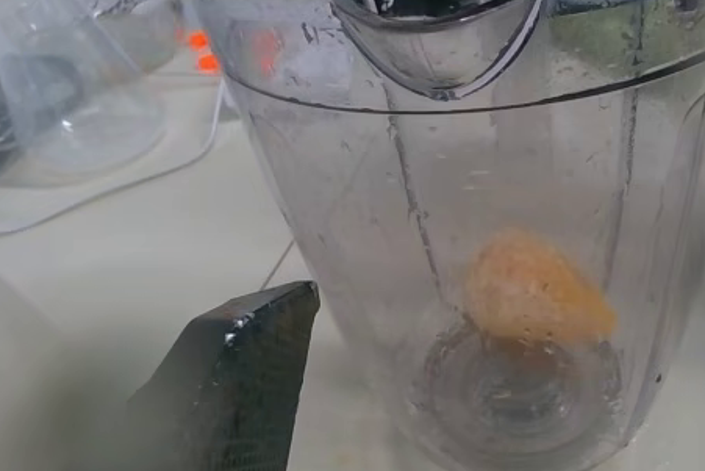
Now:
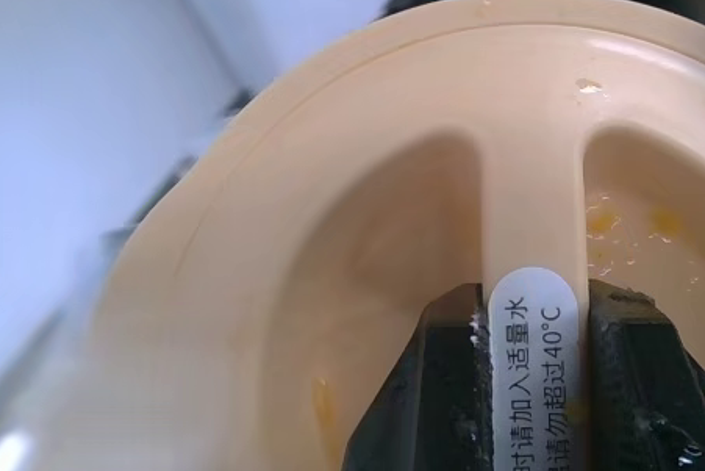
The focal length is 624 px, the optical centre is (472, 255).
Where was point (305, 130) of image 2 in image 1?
out of view
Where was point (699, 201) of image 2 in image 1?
out of view
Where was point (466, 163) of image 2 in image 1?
out of view
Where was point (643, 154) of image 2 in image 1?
out of view
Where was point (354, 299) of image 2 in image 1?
out of view
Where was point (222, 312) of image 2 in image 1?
out of view
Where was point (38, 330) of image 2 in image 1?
out of view
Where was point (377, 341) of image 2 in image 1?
out of view
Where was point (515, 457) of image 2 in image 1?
out of view
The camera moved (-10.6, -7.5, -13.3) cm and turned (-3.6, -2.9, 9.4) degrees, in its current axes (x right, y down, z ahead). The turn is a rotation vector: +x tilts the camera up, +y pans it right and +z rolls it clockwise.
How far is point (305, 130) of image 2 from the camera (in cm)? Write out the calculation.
Same point in image 1: out of view, so can't triangulate
Depth by eye ≈ 10.8 cm
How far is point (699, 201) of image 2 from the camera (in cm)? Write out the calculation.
Same point in image 1: out of view, so can't triangulate
Depth by eye ≈ 10.8 cm
